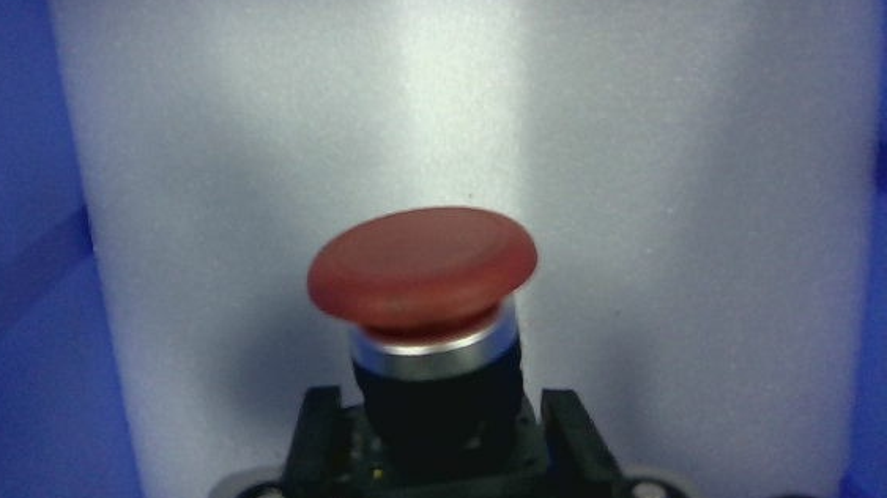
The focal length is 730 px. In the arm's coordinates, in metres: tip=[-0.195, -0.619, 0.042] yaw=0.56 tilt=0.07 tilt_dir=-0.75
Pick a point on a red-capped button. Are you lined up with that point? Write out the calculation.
Red-capped button: at (426, 271)
Where the gripper would land: (435, 402)
Offset right in the image ≈ -0.004 m
Offset up in the image ≈ 0.044 m
Image right, in the arm's axes = (cos(yaw), sin(yaw)) = (cos(0.56), sin(0.56)) = (0.847, 0.531)
Image up, in the arm's axes = (-sin(yaw), cos(yaw)) = (-0.531, 0.847)
Move = offset right × image right + offset up × image up = -0.004 × (0.847, 0.531) + 0.044 × (-0.531, 0.847) = (-0.027, 0.035) m
Target = tip + move = (-0.195, -0.619) + (-0.027, 0.035) = (-0.222, -0.584) m
Distance to move = √((-0.027)² + 0.035²) = 0.044 m
Lined up (within 0.02 m)? 0.044 ≥ 0.02, so no
